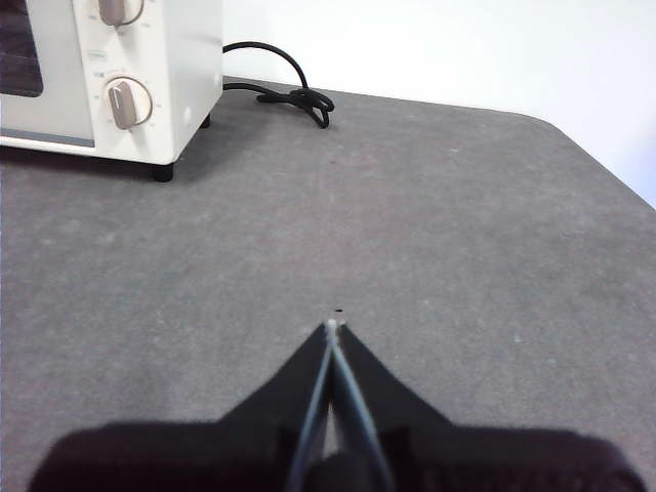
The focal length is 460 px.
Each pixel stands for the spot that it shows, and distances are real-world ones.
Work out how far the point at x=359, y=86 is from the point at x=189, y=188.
431 mm
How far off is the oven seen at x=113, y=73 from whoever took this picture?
347 mm
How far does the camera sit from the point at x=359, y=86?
756 mm
